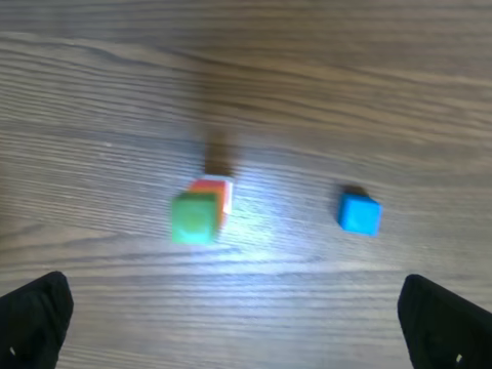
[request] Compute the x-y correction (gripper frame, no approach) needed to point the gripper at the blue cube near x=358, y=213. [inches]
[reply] right: 3.6 inches, then down: 2.7 inches
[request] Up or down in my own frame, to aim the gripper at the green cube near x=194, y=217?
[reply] down
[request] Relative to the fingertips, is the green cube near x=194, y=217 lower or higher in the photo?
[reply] higher
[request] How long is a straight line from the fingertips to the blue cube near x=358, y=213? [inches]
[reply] approx. 7.4 inches
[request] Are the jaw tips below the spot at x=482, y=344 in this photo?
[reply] no
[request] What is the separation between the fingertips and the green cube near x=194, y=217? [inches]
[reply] approx. 3.6 inches
